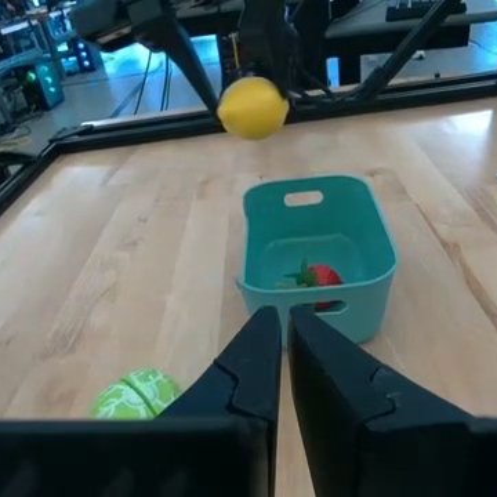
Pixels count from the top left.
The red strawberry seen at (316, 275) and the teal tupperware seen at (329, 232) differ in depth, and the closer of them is the red strawberry.
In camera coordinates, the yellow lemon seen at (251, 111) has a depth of 292 mm.
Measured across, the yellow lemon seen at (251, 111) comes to 42 mm.
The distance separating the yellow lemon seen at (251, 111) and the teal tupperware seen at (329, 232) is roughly 153 mm.
